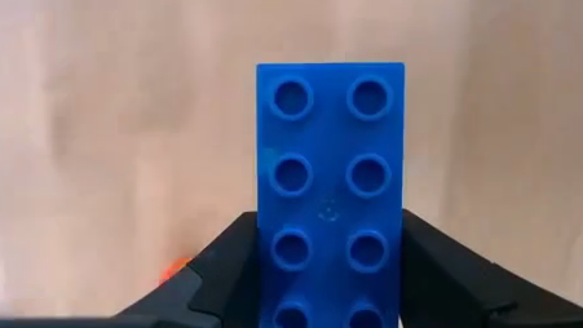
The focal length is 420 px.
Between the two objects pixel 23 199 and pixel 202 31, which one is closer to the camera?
pixel 202 31

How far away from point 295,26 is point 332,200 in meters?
0.102

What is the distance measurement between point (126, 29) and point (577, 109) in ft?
0.616

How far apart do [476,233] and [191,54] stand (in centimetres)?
14.2

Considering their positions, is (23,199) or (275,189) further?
(23,199)

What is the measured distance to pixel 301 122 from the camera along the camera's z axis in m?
0.090

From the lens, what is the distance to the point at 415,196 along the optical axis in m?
0.172

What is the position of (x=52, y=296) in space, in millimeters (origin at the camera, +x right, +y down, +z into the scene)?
(-144, 80, 249)

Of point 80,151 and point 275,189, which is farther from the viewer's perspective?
point 80,151

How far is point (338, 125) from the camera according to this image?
0.090m

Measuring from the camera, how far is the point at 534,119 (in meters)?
0.152

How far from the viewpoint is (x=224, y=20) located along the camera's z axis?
0.582 feet

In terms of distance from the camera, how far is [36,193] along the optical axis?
233mm

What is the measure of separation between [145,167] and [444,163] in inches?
5.48

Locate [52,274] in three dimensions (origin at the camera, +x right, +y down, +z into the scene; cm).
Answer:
(-14.2, 6.6, 24.5)

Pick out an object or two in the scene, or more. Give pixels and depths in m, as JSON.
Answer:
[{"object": "blue block", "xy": [331, 203], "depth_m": 0.091}]

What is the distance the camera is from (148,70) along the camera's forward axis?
194mm

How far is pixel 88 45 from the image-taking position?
7.87 inches
